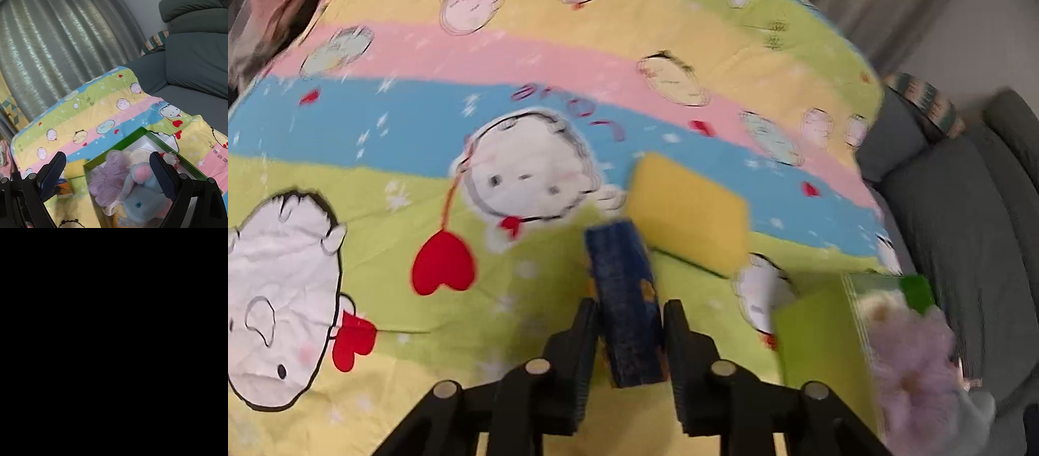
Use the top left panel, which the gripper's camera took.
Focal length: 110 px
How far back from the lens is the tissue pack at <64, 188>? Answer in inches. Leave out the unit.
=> 10.8
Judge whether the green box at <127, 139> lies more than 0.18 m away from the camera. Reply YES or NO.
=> YES.
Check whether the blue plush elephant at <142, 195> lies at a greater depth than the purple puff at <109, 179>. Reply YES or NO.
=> NO.
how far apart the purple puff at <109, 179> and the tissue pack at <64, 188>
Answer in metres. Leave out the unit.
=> 0.195
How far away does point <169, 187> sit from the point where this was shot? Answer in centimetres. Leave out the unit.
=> 6.4
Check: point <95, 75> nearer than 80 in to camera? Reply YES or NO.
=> YES.
